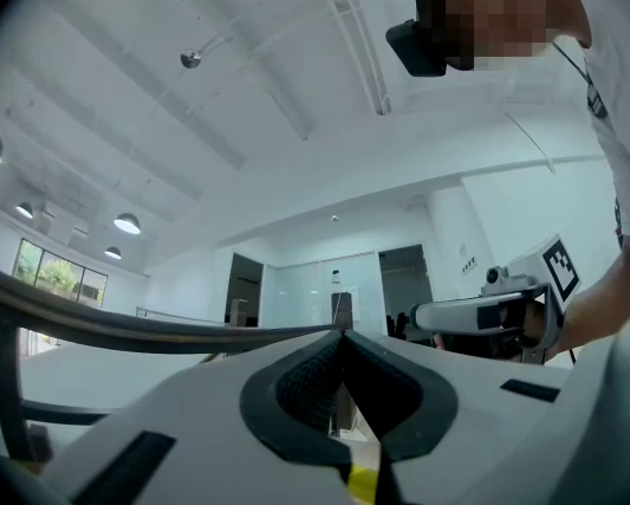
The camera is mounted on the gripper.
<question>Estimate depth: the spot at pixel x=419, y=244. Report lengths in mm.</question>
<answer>About 3719 millimeters.</answer>
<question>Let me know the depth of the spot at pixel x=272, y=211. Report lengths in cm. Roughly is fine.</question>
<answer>272 centimeters from the camera.</answer>
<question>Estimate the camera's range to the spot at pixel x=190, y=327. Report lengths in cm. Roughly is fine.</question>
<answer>Roughly 48 centimeters.</answer>
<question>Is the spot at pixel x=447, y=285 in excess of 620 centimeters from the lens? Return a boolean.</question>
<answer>false</answer>
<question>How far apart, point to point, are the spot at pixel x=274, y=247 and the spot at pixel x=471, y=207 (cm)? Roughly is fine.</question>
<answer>It comes to 483 centimeters.</answer>
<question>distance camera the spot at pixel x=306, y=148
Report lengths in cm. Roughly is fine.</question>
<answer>The spot at pixel x=306, y=148 sits about 287 centimeters away.</answer>
